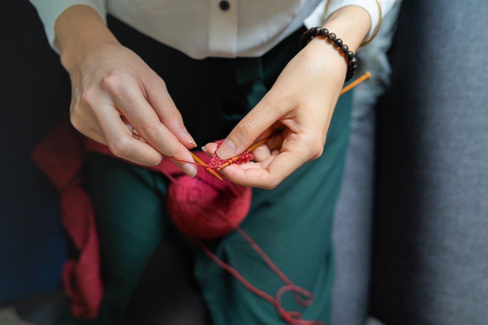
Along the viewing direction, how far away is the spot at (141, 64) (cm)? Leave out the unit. 35.7
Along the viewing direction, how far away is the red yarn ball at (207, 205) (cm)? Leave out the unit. 43.7
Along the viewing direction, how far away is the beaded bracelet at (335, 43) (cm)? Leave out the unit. 40.1
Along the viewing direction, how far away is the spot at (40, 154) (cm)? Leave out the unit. 43.3
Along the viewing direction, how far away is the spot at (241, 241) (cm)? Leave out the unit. 55.8
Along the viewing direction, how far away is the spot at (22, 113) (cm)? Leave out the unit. 41.6
